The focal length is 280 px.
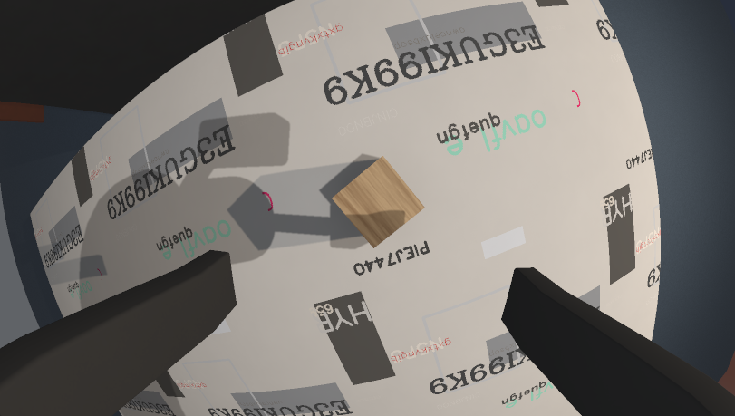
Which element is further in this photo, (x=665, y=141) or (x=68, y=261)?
(x=665, y=141)

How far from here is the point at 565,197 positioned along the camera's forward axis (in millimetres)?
244

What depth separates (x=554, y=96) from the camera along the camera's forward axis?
0.23 meters

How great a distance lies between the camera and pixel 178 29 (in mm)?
471

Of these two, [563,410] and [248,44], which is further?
[563,410]

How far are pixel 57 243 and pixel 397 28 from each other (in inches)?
25.46

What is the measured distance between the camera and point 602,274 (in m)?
0.25

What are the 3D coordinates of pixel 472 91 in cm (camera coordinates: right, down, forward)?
(9.7, -10.7, 23.7)

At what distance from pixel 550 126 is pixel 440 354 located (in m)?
0.26

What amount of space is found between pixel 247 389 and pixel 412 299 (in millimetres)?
250

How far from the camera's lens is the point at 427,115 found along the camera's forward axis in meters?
0.24

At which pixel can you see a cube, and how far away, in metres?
(378, 202), 0.206 metres

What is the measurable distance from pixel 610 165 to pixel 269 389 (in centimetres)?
48.5

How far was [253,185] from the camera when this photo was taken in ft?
0.85

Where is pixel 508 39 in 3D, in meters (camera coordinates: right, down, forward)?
(0.142, -0.168, 0.226)

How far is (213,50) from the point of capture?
0.24 meters

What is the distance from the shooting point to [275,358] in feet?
0.94
